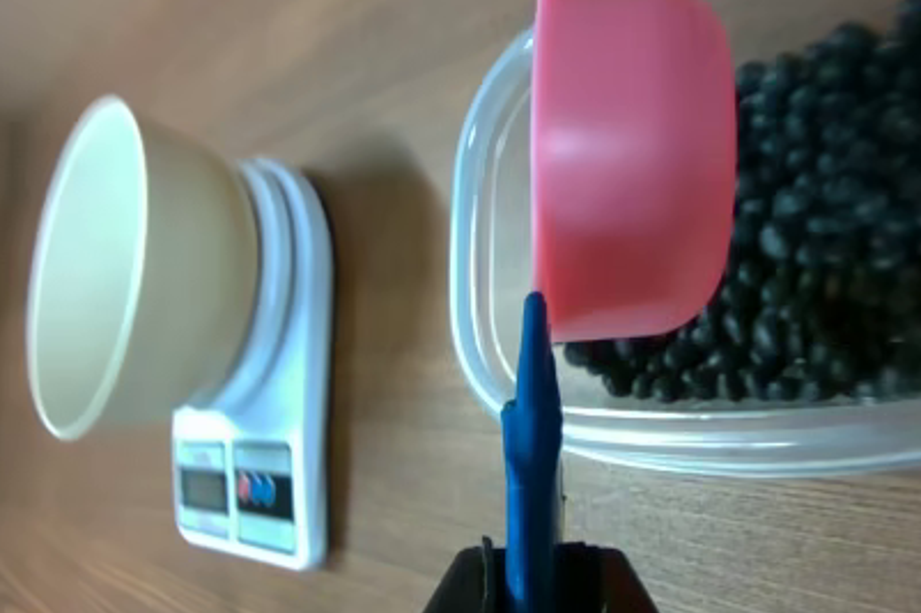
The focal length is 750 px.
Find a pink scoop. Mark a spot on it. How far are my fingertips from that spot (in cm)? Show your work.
Where the fingertips would meet: pixel (546, 586), depth ≈ 9.5 cm
Pink scoop: pixel (635, 81), depth ≈ 12.5 cm
Forward = object depth − fingertip depth = 12.5 − 9.5 = 3.0 cm
Right of the fingertips ≈ 1.5 cm
Down from the fingertips ≈ -7.4 cm
Straight-line distance = √(forward² + right² + down²) = √(3.0² + 1.5² + (-7.4)²) = 8.1 cm
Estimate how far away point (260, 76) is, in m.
0.491
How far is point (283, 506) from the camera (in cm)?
37.1
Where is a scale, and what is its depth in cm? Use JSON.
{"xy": [251, 425], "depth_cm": 39.5}
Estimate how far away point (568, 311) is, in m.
0.135
